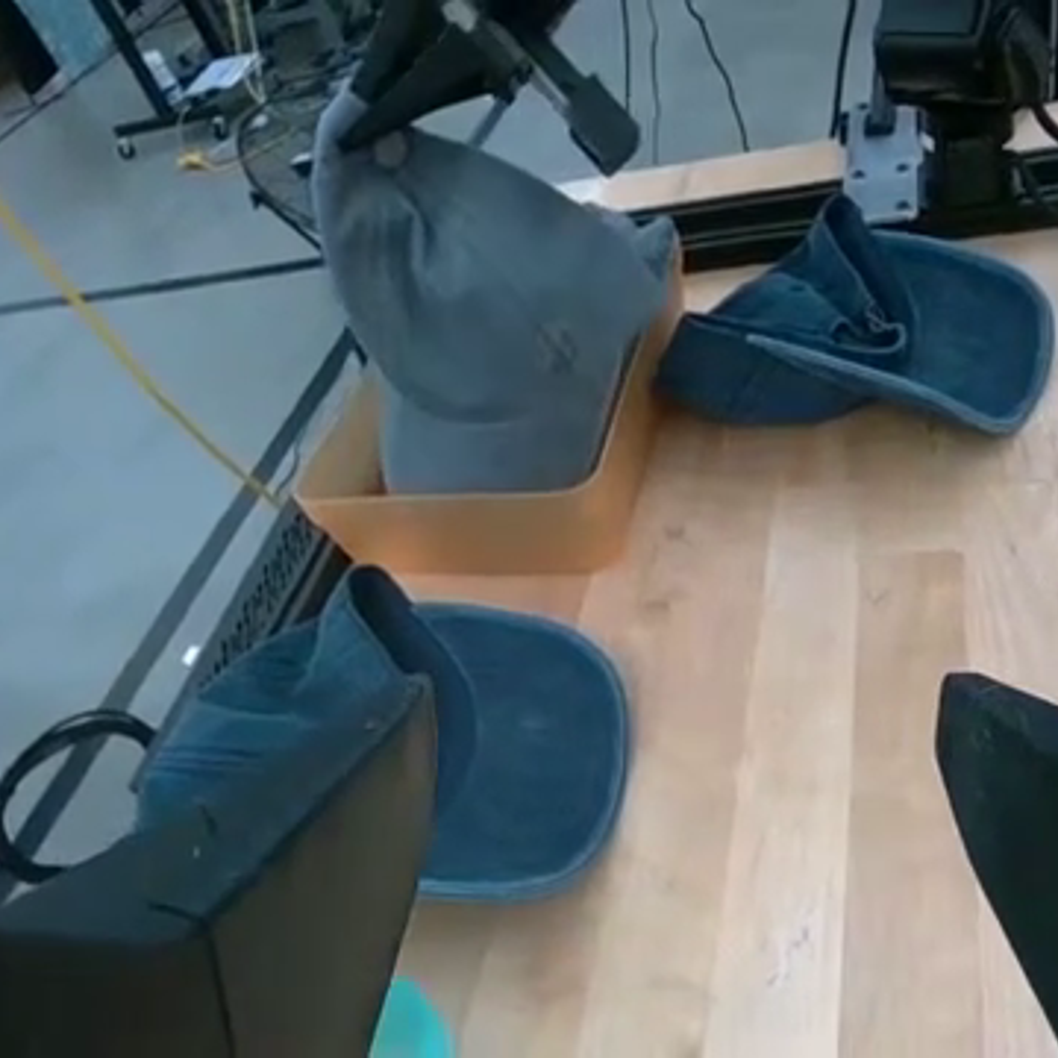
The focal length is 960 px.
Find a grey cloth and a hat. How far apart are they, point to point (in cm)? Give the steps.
Grey cloth: at (498, 280), depth ≈ 49.8 cm
Hat: at (889, 318), depth ≈ 55.6 cm
Difference across the image ≈ 22.3 cm
Depth difference = 55.6 - 49.8 = 5.8 cm
Distance = √(difference across the image² + depth difference²) = √(22.3² + 5.8²) = 23.0 cm
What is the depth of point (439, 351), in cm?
51.3
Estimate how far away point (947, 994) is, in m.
0.327
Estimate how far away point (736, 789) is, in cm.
40.5
